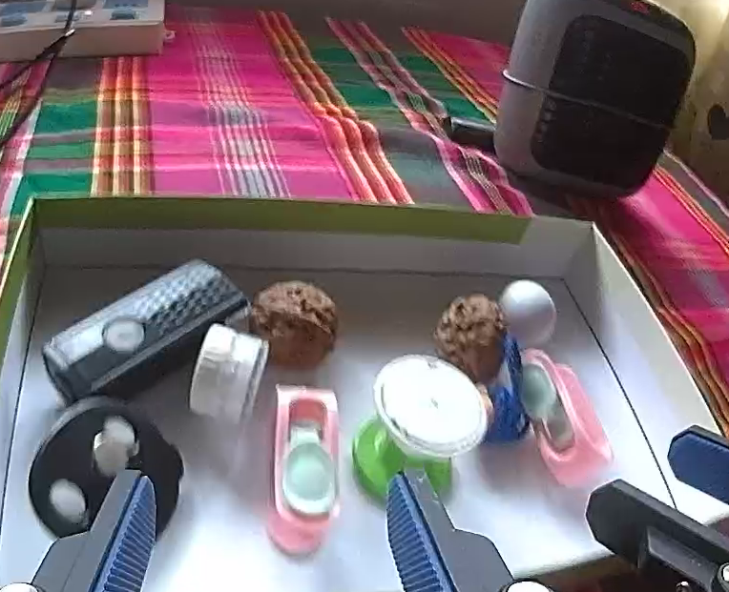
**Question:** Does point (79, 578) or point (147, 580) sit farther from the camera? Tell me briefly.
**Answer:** Point (147, 580).

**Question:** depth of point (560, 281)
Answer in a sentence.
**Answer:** It's roughly 27.9cm from the lens.

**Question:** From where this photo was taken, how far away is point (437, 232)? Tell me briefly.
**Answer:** Depth: 24.2cm.

